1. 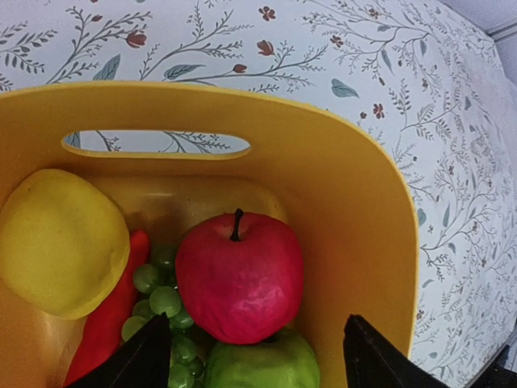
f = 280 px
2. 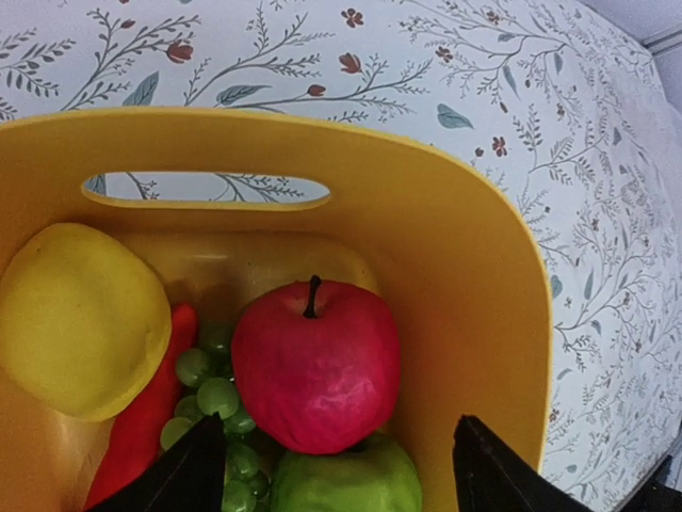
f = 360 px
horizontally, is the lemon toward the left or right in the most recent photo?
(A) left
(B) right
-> A
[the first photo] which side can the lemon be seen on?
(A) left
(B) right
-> A
